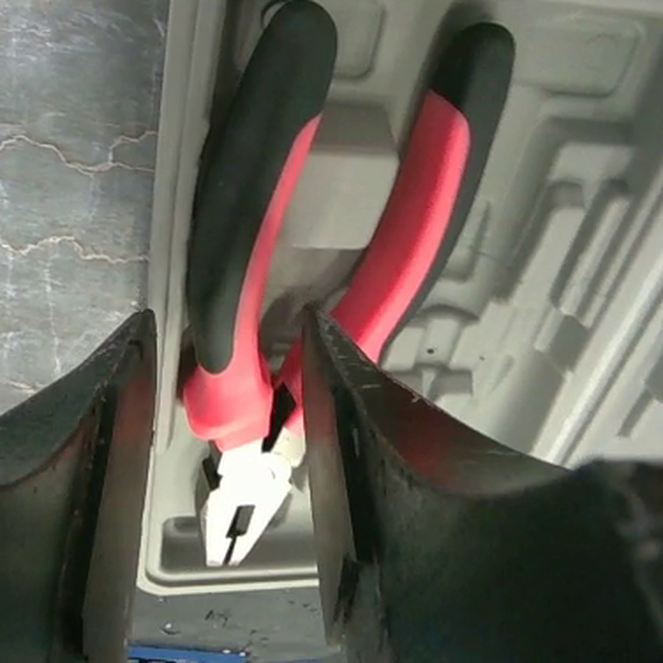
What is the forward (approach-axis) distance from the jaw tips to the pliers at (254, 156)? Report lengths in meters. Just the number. 0.020
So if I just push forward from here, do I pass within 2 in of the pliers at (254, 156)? yes
